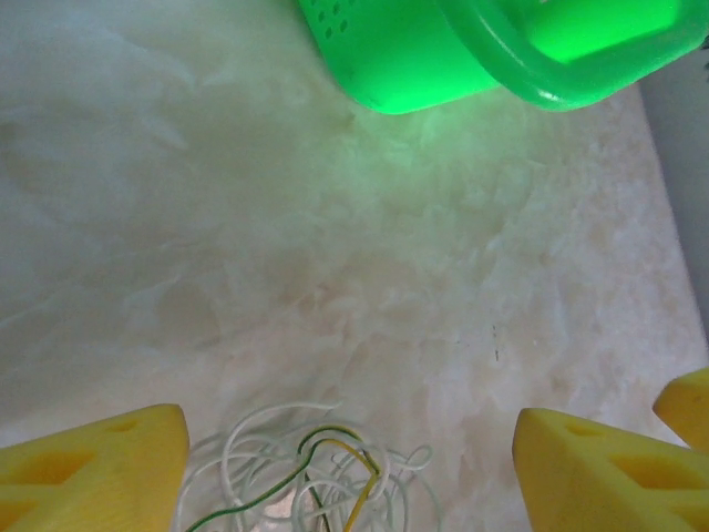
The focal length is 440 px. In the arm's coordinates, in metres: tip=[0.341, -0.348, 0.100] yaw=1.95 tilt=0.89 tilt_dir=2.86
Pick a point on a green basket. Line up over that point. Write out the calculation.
Green basket: pixel (402, 55)
Going straight down, the gripper lands at: (214, 401)
Offset right in the image ≈ 0.041 m
Offset up in the image ≈ 0.126 m
Image right, in the arm's axes = (cos(yaw), sin(yaw)) = (cos(1.95), sin(1.95)) = (-0.370, 0.929)
Image up, in the arm's axes = (-sin(yaw), cos(yaw)) = (-0.929, -0.370)
Move = offset right × image right + offset up × image up = 0.041 × (-0.370, 0.929) + 0.126 × (-0.929, -0.370) = (-0.132, -0.009) m
Target = tip + move = (0.341, -0.348) + (-0.132, -0.009) = (0.209, -0.357) m
Length of the move = √((-0.132)² + (-0.009)²) = 0.132 m
Lined up already (within 0.02 m)? 0.132 ≥ 0.02, so no
